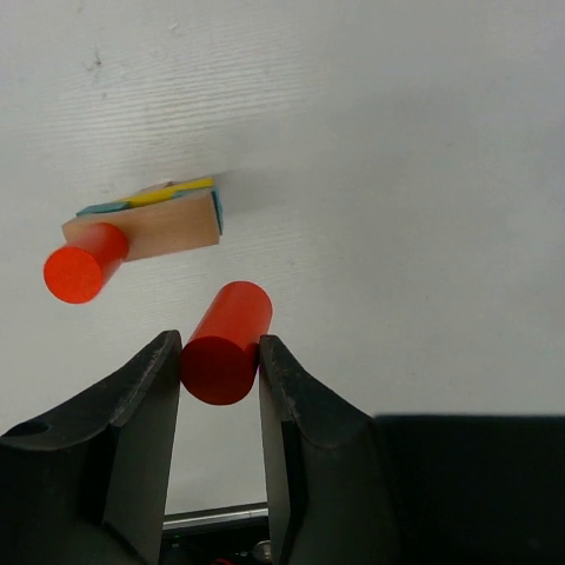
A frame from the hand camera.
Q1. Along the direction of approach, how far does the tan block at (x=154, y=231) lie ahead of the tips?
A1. Roughly 3.3 inches.

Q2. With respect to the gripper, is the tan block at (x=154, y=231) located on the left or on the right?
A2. Left.

